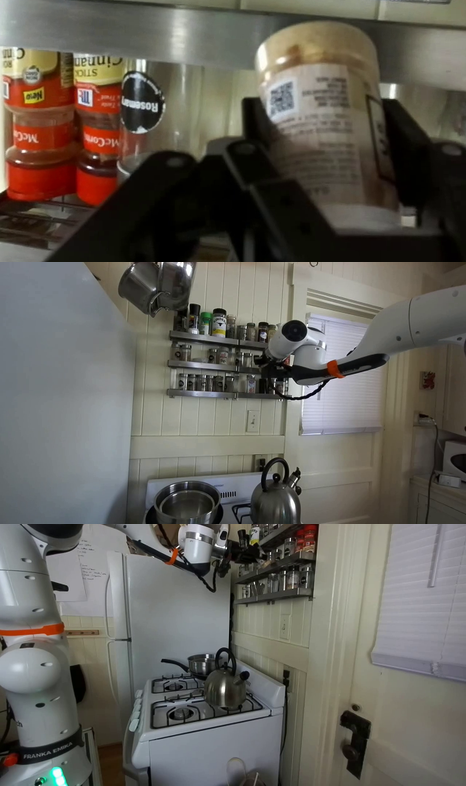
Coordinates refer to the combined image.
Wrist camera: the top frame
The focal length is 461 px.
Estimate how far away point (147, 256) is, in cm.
9.6
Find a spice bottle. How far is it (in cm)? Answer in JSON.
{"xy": [330, 141], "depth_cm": 14.0}
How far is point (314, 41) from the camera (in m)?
0.152
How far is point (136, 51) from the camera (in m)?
0.210
